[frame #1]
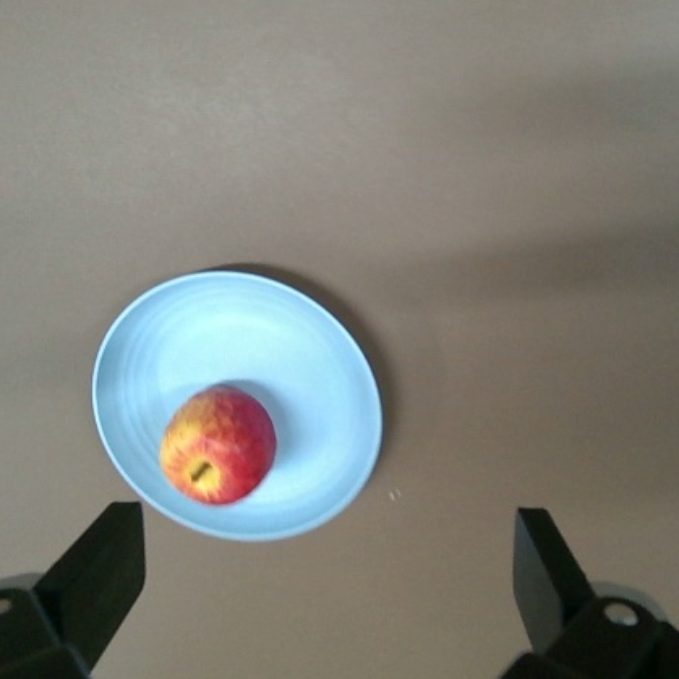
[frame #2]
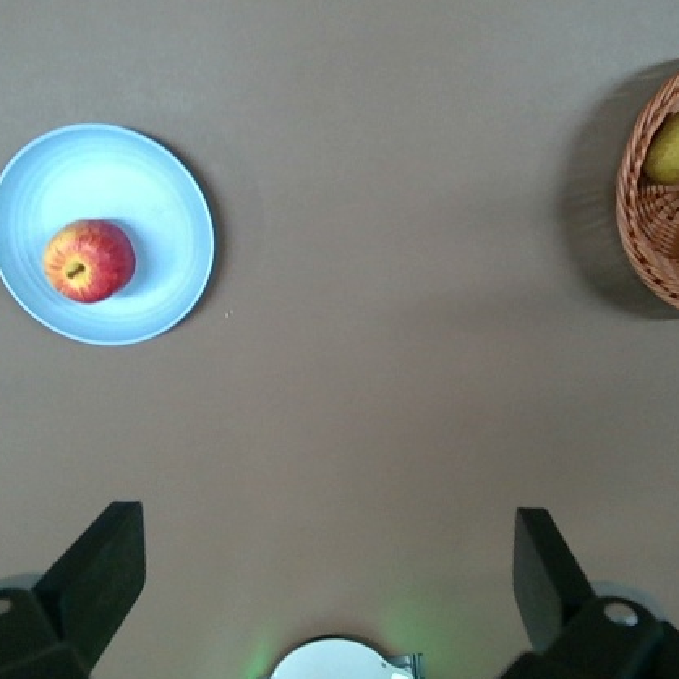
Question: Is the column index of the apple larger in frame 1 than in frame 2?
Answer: yes

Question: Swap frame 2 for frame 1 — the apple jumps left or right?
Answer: right

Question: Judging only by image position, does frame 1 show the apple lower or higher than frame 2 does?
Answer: lower

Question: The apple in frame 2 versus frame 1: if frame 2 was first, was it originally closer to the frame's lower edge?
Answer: no

